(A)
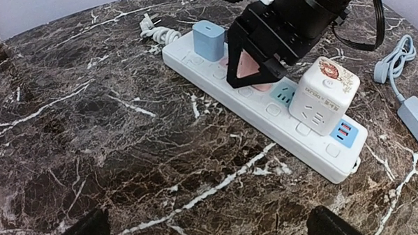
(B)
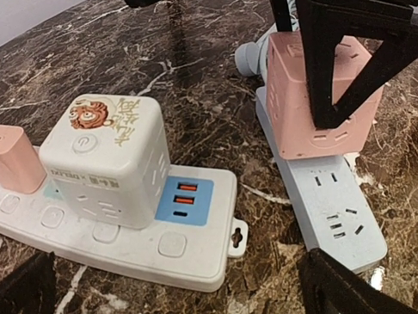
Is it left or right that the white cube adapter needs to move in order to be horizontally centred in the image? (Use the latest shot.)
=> right
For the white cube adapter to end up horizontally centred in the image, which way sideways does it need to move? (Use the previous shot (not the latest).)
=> left
